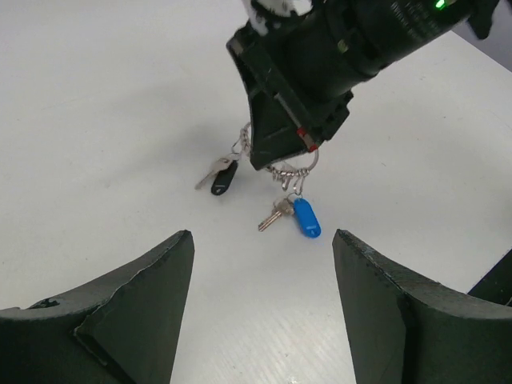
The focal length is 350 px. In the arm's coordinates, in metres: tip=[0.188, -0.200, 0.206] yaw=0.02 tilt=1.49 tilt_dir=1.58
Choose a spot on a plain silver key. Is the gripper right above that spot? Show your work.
Plain silver key: pixel (282, 210)
Where the gripper would land: (237, 338)
Error right in the image: about 0.042 m
Error up in the image: about 0.134 m
Image right, in the arm's axes = (cos(yaw), sin(yaw)) = (cos(0.02), sin(0.02)) = (1.000, 0.020)
Image up, in the arm's axes = (-sin(yaw), cos(yaw)) = (-0.020, 1.000)
Move = error right * image right + error up * image up = 0.042 * (1.000, 0.020) + 0.134 * (-0.020, 1.000) = (0.039, 0.135) m
New position = tip + move = (0.188, -0.200) + (0.039, 0.135) = (0.227, -0.065) m
Distance to move = sqrt(0.039^2 + 0.135^2) = 0.141 m
Lined up (within 0.02 m)? 0.141 >= 0.02, so no
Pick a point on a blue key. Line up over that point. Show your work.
Blue key: pixel (308, 222)
Where the gripper would land: (237, 338)
Error right in the image: about 0.066 m
Error up in the image: about 0.115 m
Image right, in the arm's axes = (cos(yaw), sin(yaw)) = (cos(0.02), sin(0.02)) = (1.000, 0.020)
Image up, in the arm's axes = (-sin(yaw), cos(yaw)) = (-0.020, 1.000)
Move = error right * image right + error up * image up = 0.066 * (1.000, 0.020) + 0.115 * (-0.020, 1.000) = (0.064, 0.116) m
New position = tip + move = (0.188, -0.200) + (0.064, 0.116) = (0.252, -0.084) m
Distance to move = sqrt(0.064^2 + 0.116^2) = 0.132 m
Already lined up (within 0.02 m)? 0.132 >= 0.02, so no
